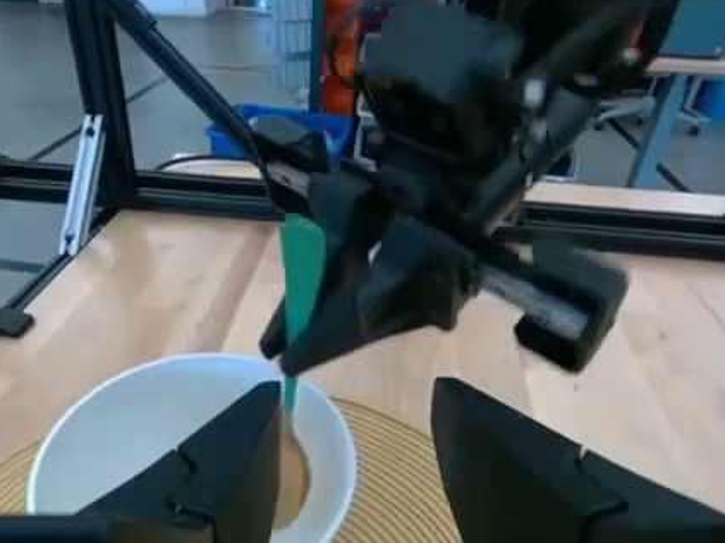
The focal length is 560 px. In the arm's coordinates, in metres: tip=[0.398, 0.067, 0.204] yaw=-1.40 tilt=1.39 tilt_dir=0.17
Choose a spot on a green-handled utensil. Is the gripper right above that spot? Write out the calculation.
Green-handled utensil: at (301, 234)
Going straight down, the gripper lands: below the image
Gap right in the image ~ -0.011 m
Gap up in the image ~ 0.111 m
Image right, in the arm's axes = (cos(yaw), sin(yaw)) = (cos(-1.40), sin(-1.40)) = (0.170, -0.985)
Image up, in the arm's axes = (-sin(yaw), cos(yaw)) = (0.985, 0.170)
Move = gap right * image right + gap up * image up = -0.011 * (0.170, -0.985) + 0.111 * (0.985, 0.170) = (0.107, 0.030) m
Goal = tip + move = (0.398, 0.067) + (0.107, 0.030) = (0.505, 0.097) m
Distance to move = sqrt(0.107**2 + 0.030**2) = 0.111 m
Lined up (within 0.02 m)? 0.111 >= 0.02, so no
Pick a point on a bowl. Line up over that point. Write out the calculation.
Bowl: at (148, 408)
Going straight down, the gripper lands: below the image
Gap right in the image ~ -0.099 m
Gap up in the image ~ 0.156 m
Image right, in the arm's axes = (cos(yaw), sin(yaw)) = (cos(-1.40), sin(-1.40)) = (0.170, -0.985)
Image up, in the arm's axes = (-sin(yaw), cos(yaw)) = (0.985, 0.170)
Move = gap right * image right + gap up * image up = -0.099 * (0.170, -0.985) + 0.156 * (0.985, 0.170) = (0.137, 0.124) m
Goal = tip + move = (0.398, 0.067) + (0.137, 0.124) = (0.535, 0.191) m
Distance to move = sqrt(0.137**2 + 0.124**2) = 0.185 m
Lined up before the move (within 0.02 m)? 0.185 >= 0.02, so no
